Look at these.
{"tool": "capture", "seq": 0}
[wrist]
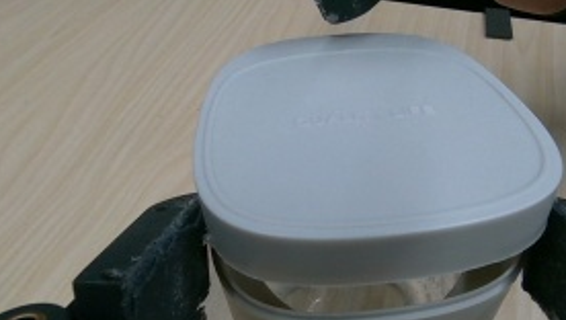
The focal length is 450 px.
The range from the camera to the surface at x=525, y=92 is 29.2cm.
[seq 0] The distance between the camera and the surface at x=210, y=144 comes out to 8.7cm.
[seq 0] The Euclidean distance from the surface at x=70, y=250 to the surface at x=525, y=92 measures 29.3cm.
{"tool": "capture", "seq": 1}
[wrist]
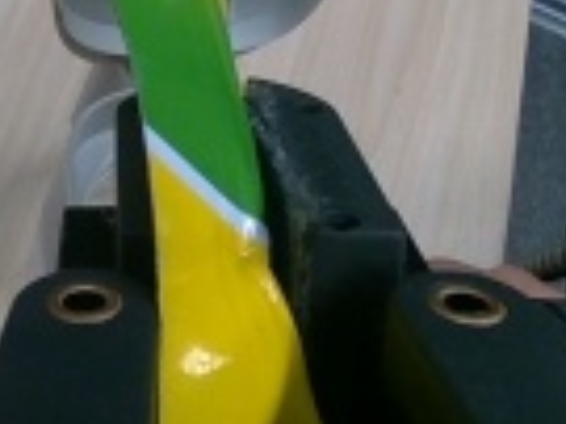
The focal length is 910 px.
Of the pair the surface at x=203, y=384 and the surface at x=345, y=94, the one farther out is the surface at x=345, y=94.
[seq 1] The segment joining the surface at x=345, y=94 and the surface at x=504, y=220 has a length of 8.4cm.
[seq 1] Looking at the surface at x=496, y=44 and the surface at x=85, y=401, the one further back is the surface at x=496, y=44.
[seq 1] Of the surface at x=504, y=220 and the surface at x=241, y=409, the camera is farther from the surface at x=504, y=220.
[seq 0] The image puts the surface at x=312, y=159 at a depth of 8.1cm.
